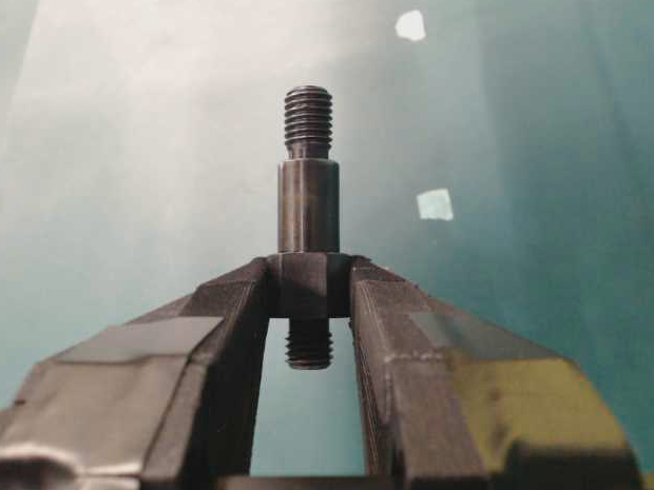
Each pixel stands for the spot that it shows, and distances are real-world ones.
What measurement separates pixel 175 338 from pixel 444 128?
0.201 metres

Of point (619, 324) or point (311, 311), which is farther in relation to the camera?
point (619, 324)

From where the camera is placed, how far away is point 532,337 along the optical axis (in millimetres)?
224

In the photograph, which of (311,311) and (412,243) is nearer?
(311,311)

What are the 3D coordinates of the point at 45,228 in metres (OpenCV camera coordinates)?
(-0.114, -0.007, 0.277)

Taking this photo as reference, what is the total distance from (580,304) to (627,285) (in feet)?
0.055

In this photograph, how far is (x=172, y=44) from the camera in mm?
313

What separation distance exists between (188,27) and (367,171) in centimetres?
11.9

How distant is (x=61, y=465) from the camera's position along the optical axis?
60 millimetres

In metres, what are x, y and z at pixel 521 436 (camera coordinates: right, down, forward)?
(0.018, 0.018, 0.063)

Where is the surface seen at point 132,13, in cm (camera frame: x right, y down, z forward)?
(-9.2, -11.0, 32.7)

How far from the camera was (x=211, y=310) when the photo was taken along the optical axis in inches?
4.06

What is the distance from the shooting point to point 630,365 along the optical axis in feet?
0.703

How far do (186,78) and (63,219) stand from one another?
0.081m

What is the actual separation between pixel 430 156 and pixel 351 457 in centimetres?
11.6

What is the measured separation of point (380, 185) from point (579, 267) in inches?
3.03

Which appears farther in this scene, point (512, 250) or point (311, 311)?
point (512, 250)

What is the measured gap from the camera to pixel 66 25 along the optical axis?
1.084 feet

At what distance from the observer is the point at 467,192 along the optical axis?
252 mm

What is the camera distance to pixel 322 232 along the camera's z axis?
0.508ft

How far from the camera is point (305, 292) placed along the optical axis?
0.150 metres
